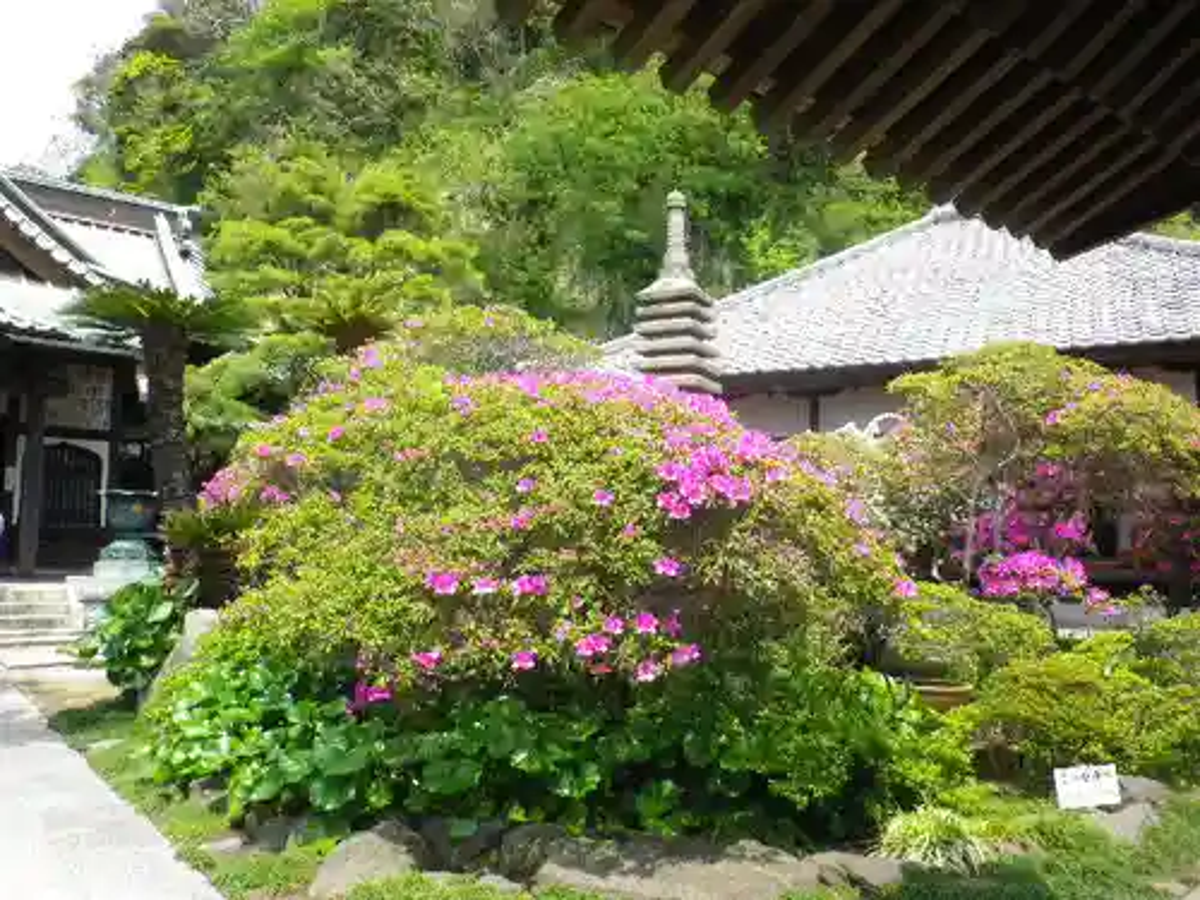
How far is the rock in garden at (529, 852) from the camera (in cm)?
495.7
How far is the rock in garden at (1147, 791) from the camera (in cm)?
629.7
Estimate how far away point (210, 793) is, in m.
6.137
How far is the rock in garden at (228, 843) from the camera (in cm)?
530.3
